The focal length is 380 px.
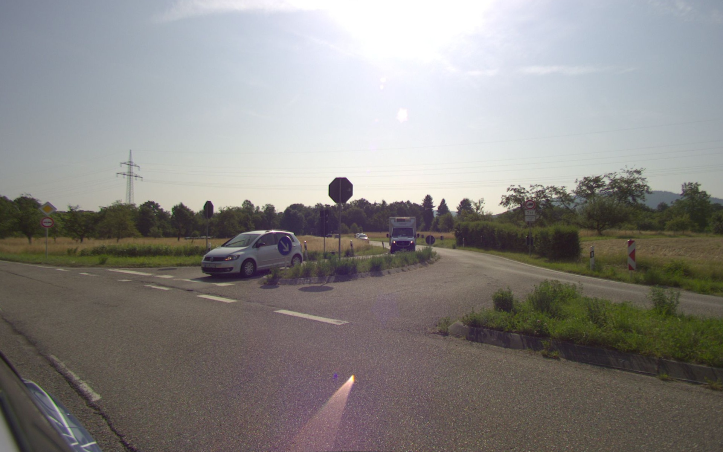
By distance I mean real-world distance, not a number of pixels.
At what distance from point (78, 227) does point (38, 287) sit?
68.7 metres

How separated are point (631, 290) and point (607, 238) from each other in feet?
119

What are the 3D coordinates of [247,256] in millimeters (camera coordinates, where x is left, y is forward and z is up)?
(3603, 12525, -1040)

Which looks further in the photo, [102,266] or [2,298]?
[102,266]

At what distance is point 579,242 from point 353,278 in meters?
13.8

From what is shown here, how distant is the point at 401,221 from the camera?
32346mm

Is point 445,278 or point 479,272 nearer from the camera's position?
point 445,278

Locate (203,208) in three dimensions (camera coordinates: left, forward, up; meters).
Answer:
(7.96, 19.60, 0.81)

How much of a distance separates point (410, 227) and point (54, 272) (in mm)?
23786

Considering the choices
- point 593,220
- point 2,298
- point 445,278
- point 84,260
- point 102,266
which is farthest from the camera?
point 593,220

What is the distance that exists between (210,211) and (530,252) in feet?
66.0

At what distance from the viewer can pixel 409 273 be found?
14227 mm

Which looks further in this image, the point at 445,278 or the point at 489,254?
the point at 489,254

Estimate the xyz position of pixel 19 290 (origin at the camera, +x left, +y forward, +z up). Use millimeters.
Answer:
(9303, 10377, -1756)

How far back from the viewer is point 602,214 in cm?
4589

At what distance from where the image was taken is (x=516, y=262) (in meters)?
21.3

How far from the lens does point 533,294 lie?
28.5 ft

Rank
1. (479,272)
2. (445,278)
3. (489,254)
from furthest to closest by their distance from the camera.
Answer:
1. (489,254)
2. (479,272)
3. (445,278)

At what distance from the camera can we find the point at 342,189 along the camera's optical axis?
44.0 feet

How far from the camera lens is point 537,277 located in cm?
1303

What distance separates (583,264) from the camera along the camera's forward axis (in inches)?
674

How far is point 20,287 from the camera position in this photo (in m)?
11.0

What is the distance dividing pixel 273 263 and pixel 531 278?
891 cm
